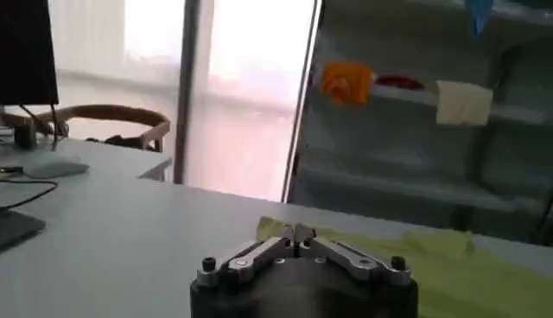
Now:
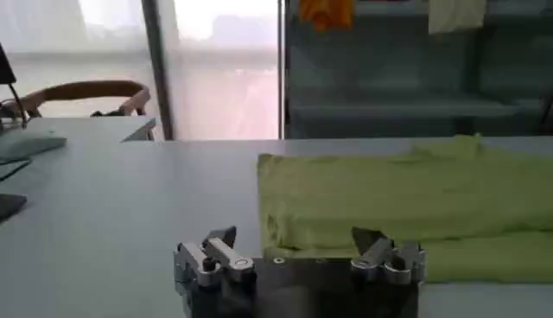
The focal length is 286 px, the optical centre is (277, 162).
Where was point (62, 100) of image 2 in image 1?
[90, 119]
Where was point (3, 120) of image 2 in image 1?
[37, 135]
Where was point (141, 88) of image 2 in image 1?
[163, 120]
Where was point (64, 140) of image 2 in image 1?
[87, 167]
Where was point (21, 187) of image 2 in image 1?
[43, 211]
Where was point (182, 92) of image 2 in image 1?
[200, 130]
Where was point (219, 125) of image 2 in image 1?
[227, 167]
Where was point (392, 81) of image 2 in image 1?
[399, 157]
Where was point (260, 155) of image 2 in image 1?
[262, 218]
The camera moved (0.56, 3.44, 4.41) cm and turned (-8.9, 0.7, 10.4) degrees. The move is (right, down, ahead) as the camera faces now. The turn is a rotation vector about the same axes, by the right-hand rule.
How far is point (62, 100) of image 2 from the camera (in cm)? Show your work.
In image 1: (90, 119)
Lens distortion: small
Without the rotation = (90, 119) rotated by (8.9, -0.7, -10.4) degrees = (71, 109)
Parallax in x = 71 - 62 = 9 px, too small to triangulate
Depth by eye ~ 151.3 cm
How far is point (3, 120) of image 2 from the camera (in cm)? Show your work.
In image 1: (37, 135)
Lens distortion: small
Without the rotation = (37, 135) rotated by (8.9, -0.7, -10.4) degrees = (22, 135)
Parallax in x = 22 - 3 = 19 px
Pixels from centre = 22 - 277 = -255 px
Depth = (focal length * move right - pixels from centre * move ahead) / parallax = (286 * 0.56 - (-255) * 4.41) / 19 = (160.16 - (-1124.55)) / 19 = 1284.71 / 19 = 67.6 cm
